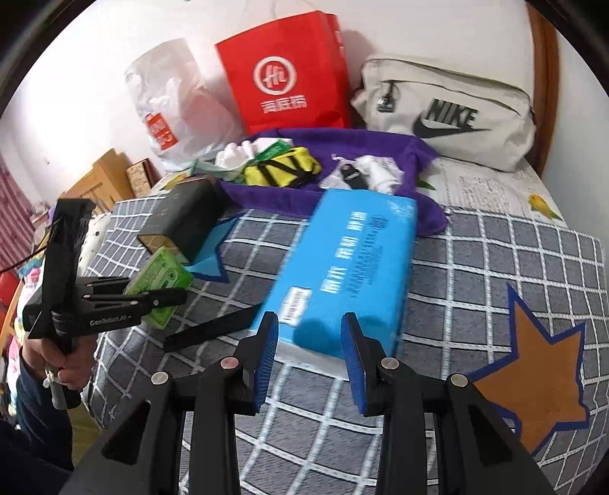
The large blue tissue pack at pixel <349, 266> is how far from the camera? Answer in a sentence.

The z-distance from the camera to the large blue tissue pack at pixel <349, 266> is 0.156 meters.

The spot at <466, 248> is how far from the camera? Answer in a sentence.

The z-distance from the camera to the spot at <466, 248> is 0.205 meters.

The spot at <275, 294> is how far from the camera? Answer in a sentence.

The z-distance from the camera to the spot at <275, 294> is 0.160 meters.

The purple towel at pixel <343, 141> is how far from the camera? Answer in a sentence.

The z-distance from the camera to the purple towel at pixel <343, 141> is 0.382 meters.

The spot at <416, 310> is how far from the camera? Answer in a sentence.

The z-distance from the camera to the spot at <416, 310> is 0.184 meters.

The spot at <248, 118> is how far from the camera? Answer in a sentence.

The z-distance from the camera to the spot at <248, 118> is 0.441 meters.

